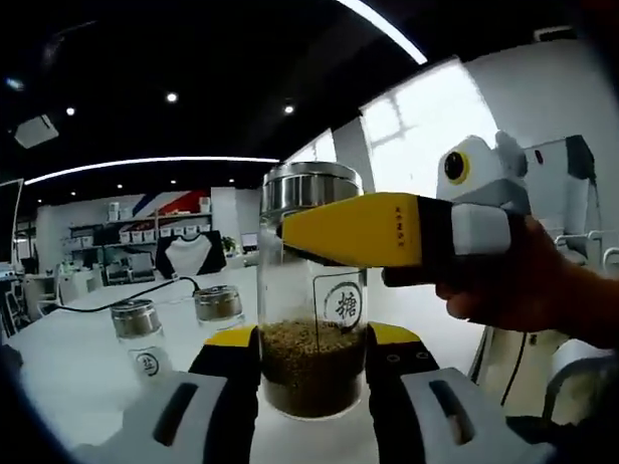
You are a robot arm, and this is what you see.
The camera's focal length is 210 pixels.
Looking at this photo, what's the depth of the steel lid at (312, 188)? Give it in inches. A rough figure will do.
3 in
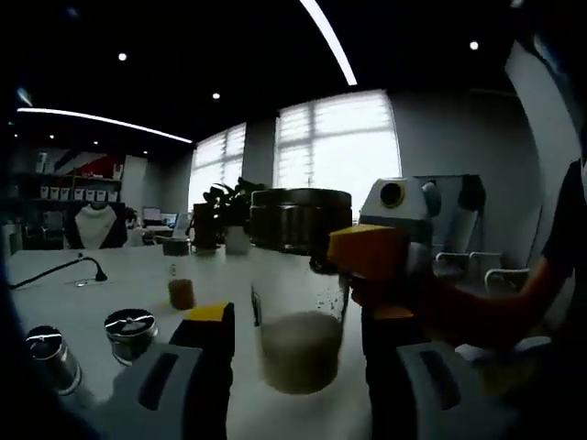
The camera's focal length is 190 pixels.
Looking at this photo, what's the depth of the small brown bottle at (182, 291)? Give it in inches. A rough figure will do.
11 in
